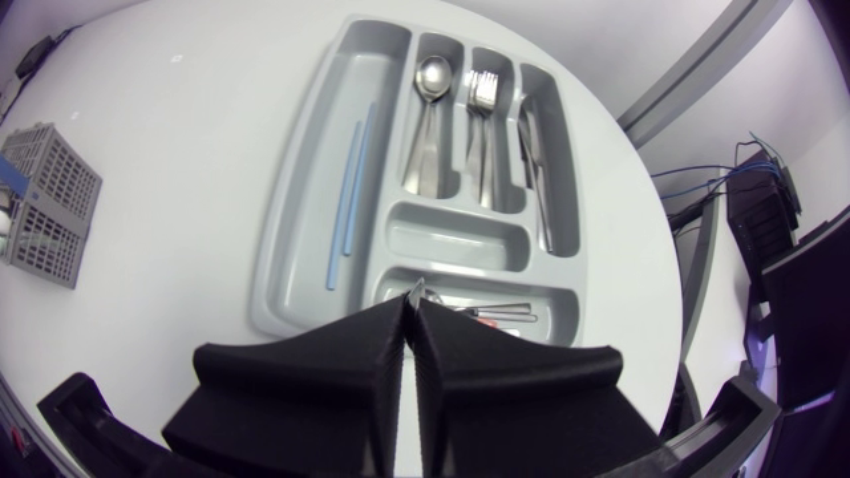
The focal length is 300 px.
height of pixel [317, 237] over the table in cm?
0.0 centimetres
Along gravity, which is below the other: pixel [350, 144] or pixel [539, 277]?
pixel [350, 144]
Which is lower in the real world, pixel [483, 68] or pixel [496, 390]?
pixel [483, 68]
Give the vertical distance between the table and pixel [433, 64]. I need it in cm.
2.7 centimetres
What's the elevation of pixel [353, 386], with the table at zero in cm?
21.3 centimetres
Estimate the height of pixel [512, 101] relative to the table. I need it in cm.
3.9 centimetres
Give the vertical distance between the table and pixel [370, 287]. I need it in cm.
3.8 centimetres
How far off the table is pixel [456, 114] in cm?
2.4 centimetres
